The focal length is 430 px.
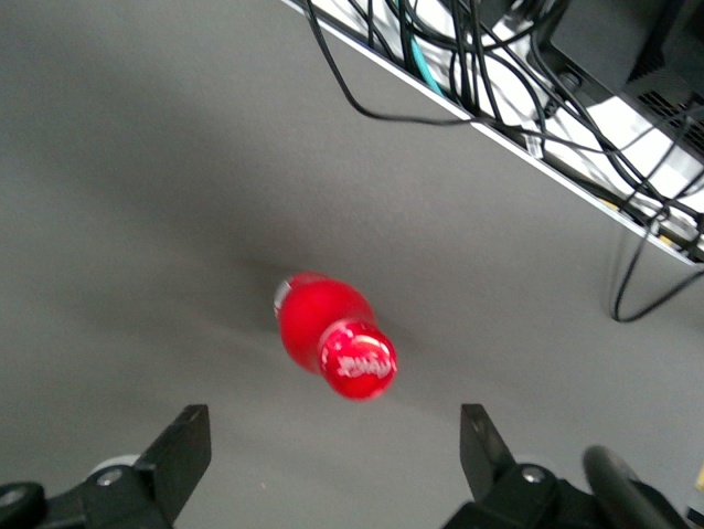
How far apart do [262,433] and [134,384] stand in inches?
3.97

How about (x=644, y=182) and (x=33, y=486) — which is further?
(x=644, y=182)

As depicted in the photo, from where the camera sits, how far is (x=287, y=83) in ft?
1.078

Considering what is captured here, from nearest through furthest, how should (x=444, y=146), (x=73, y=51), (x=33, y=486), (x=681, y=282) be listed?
(x=33, y=486) → (x=73, y=51) → (x=444, y=146) → (x=681, y=282)

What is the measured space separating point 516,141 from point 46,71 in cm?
36.9

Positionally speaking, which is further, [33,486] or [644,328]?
[644,328]

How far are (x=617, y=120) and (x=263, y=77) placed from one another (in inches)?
12.72

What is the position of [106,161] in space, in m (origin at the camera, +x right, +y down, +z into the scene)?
(-0.173, -0.072, 0.300)

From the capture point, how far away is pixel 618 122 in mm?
392

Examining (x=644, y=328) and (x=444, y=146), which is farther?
(x=644, y=328)

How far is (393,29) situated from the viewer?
349 mm

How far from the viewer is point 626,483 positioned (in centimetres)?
8.9

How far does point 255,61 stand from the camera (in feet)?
1.058

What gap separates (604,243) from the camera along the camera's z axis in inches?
15.83

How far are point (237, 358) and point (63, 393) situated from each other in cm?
12.0

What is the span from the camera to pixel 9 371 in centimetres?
28.8

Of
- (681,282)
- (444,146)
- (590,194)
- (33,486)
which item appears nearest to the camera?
(33,486)

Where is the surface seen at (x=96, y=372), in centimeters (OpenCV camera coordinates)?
(-18.1, 7.7, 30.1)

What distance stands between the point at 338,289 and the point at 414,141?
0.600 feet

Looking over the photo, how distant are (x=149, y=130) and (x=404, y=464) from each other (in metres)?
0.331

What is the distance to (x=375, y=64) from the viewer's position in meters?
0.344

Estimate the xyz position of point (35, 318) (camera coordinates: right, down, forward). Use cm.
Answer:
(-21.7, 3.7, 29.1)

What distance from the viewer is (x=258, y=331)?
32.7 centimetres
